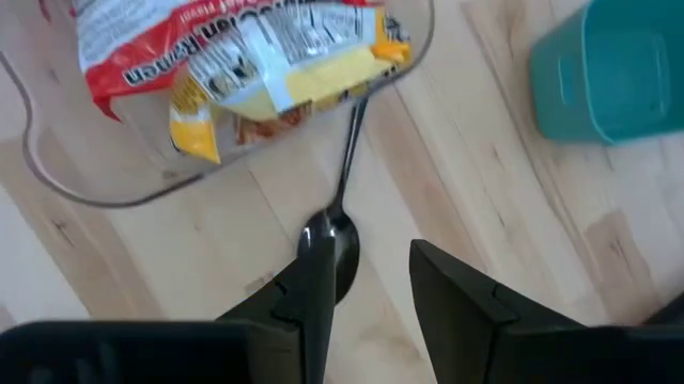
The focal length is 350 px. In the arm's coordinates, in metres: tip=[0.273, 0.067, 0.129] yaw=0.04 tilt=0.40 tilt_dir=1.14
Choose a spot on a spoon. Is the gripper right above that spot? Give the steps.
Spoon: pixel (328, 224)
Where the gripper would land: (319, 218)
Error right in the image ~ 0.006 m
Error up in the image ~ -0.003 m
Image right, in the arm's axes = (cos(yaw), sin(yaw)) = (cos(0.04), sin(0.04)) = (0.999, 0.040)
Image up, in the arm's axes = (-sin(yaw), cos(yaw)) = (-0.040, 0.999)
Move = error right * image right + error up * image up = 0.006 * (0.999, 0.040) + (-0.003) * (-0.040, 0.999) = (0.006, -0.003) m
Target = tip + move = (0.273, 0.067) + (0.006, -0.003) = (0.279, 0.064) m
Distance to move = sqrt(0.006**2 + (-0.003)**2) = 0.007 m
Lined up (within 0.02 m)? 0.007 < 0.02, so yes
